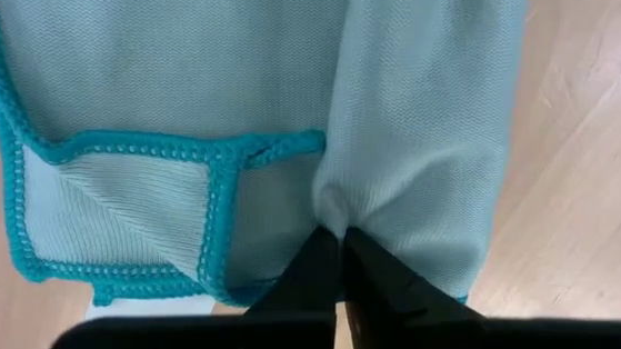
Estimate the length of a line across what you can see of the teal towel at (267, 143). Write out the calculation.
Real size ≈ 13.2 cm
Endpoints: (0, 143), (507, 143)
Apparent size = 507 − 0 = 507 px
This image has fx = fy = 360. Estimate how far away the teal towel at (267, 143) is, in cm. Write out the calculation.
Depth = focal length × real size / apparent size = 360 × 13.2 / 507 = 9.4 cm
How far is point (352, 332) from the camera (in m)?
0.097
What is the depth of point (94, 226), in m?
0.098
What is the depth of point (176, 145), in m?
0.091
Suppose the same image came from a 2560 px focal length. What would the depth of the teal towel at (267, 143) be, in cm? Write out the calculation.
Depth = focal length × real size / apparent size = 2560 × 13.2 / 507 = 66.7 cm
